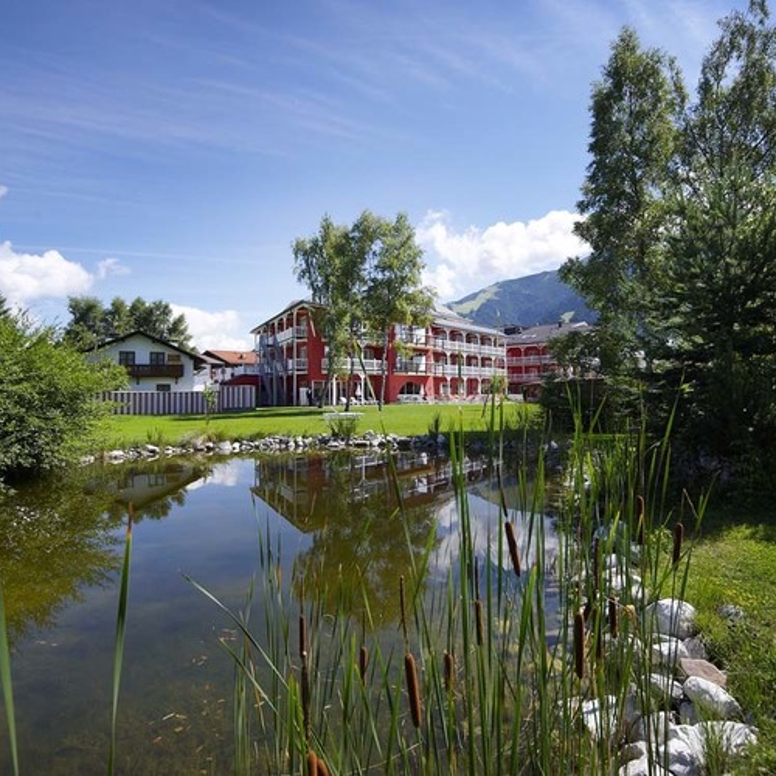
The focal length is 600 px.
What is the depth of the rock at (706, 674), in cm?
418.4
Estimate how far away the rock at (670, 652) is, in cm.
443.4
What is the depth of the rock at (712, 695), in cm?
377.2
